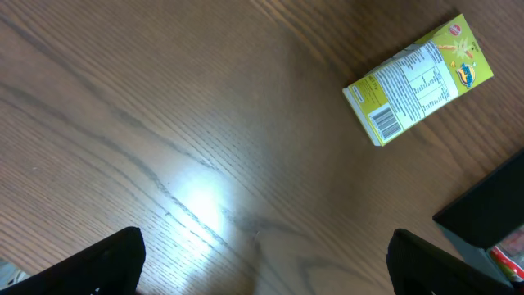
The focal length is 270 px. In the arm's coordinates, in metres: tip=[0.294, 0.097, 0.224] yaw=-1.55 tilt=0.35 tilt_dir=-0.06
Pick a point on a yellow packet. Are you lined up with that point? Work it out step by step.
Yellow packet: pixel (439, 68)
Going straight down, the gripper lands at: (256, 154)
Offset right in the picture ≈ 0.197 m
Offset up in the picture ≈ 0.101 m
Picture right, in the arm's axes = (cos(yaw), sin(yaw)) = (cos(-1.55), sin(-1.55)) = (0.021, -1.000)
Picture up, in the arm's axes = (-sin(yaw), cos(yaw)) = (1.000, 0.021)
Move = offset right · picture right + offset up · picture up = 0.197 · (0.021, -1.000) + 0.101 · (1.000, 0.021) = (0.105, -0.195) m
Target = tip + move = (0.294, 0.097) + (0.105, -0.195) = (0.399, -0.098) m
Length of the move = √(0.105² + (-0.195)²) = 0.221 m
Lined up (within 0.02 m)? 0.221 ≥ 0.02, so no
